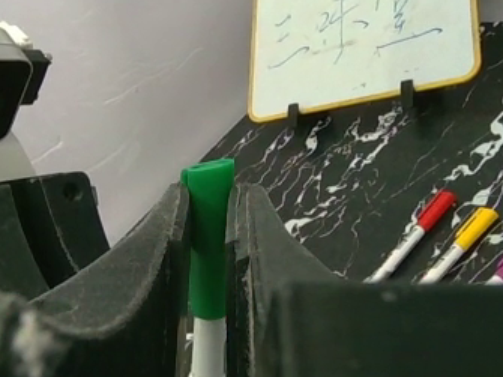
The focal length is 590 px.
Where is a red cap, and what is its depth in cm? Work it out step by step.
Location: (445, 199)
Endpoints: (419, 226), (450, 193)
Size in the image = √((450 − 419)² + (226 − 193)²) = 45 px
Actual size ≈ 4.0 cm
Depth = focal length × actual size ÷ size in the image = 590 × 4.0 ÷ 45 = 52.4 cm
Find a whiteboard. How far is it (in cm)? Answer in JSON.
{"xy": [368, 17], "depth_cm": 68.4}
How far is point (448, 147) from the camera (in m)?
0.56
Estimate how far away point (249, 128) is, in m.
0.82
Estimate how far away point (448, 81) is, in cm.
59.5
